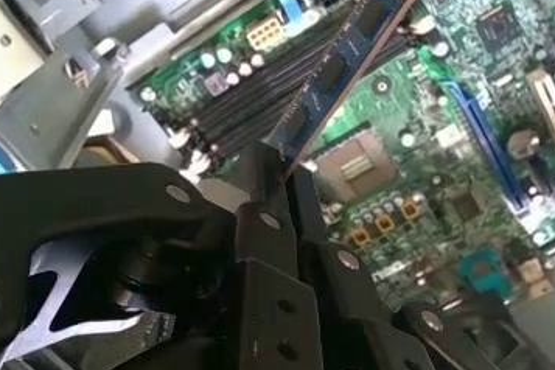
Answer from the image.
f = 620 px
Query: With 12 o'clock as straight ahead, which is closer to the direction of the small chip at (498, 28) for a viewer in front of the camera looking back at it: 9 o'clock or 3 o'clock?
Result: 9 o'clock
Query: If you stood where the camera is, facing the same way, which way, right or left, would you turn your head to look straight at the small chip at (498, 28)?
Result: right
